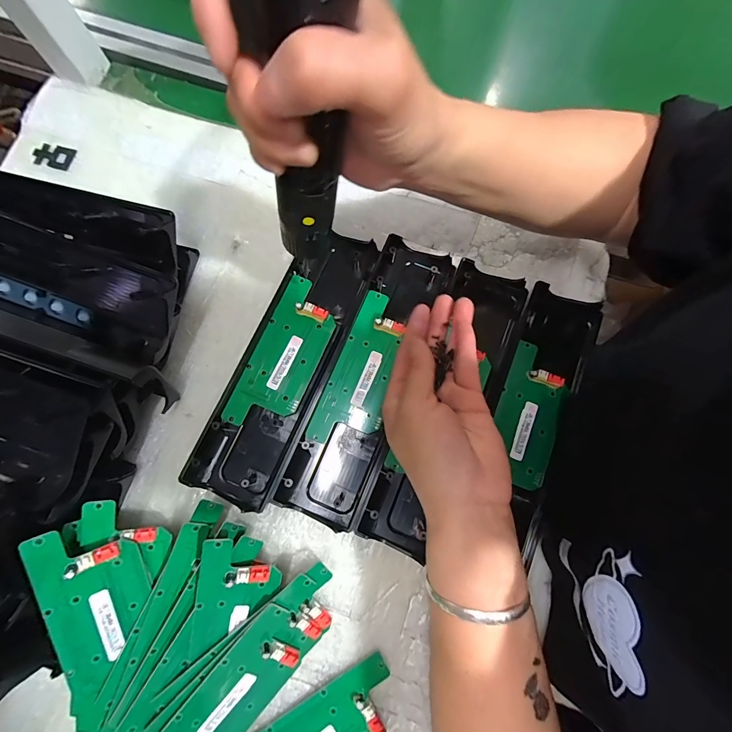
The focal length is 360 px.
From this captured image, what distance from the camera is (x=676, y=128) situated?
22.4cm

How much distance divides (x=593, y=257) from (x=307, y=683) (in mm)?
434

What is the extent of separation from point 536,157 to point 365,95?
134 mm

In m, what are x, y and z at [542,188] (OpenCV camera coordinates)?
(0.112, -0.113, 0.228)

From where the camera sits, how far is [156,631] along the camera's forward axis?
245 millimetres

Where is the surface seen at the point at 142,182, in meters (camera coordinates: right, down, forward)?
(-0.220, -0.181, 0.354)

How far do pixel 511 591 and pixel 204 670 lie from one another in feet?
0.690

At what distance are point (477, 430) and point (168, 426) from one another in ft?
0.819

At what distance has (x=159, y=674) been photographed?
0.238 metres

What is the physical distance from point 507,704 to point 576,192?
0.302m

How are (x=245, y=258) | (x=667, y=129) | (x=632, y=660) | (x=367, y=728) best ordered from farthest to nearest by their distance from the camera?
(x=245, y=258)
(x=367, y=728)
(x=667, y=129)
(x=632, y=660)

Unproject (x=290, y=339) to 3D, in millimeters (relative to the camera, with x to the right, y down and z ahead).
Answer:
(-65, -23, 309)

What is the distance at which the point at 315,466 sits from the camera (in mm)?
294

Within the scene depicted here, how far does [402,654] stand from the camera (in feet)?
0.886

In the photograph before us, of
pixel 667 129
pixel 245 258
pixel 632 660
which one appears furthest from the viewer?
pixel 245 258

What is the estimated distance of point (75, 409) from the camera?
22.2cm

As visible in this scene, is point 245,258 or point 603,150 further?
point 245,258

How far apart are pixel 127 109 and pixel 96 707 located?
513 millimetres

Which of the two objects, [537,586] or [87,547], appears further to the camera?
[537,586]

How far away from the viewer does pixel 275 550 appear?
283 mm

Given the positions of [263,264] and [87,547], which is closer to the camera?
[87,547]

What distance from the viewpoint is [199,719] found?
0.244 m

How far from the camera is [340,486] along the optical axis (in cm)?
29.2
